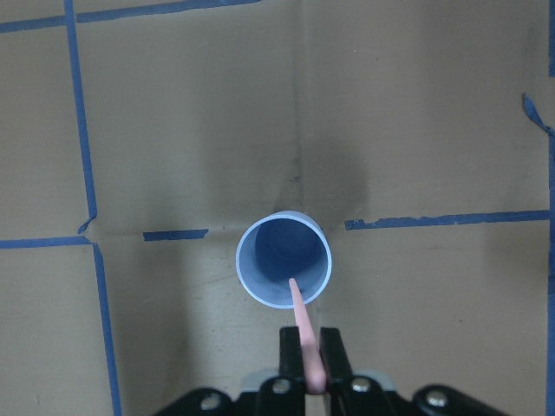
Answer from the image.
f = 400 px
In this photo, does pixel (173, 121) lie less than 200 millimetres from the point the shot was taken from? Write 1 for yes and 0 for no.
0

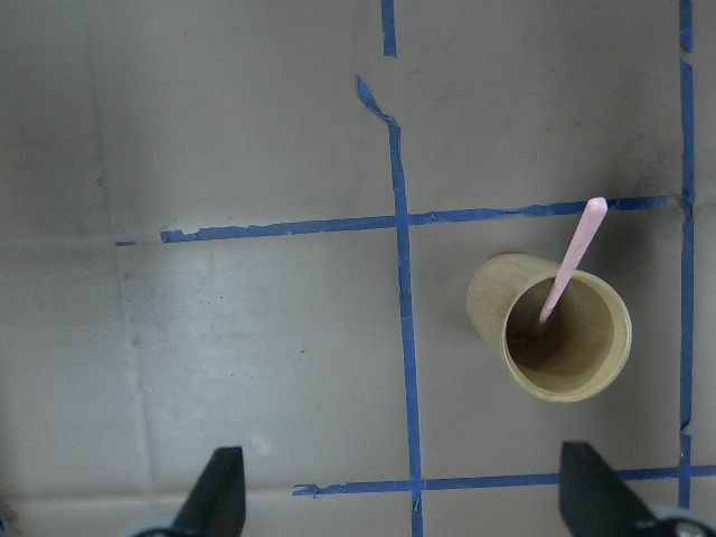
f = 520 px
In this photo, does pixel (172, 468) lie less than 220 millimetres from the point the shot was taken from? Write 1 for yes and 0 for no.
0

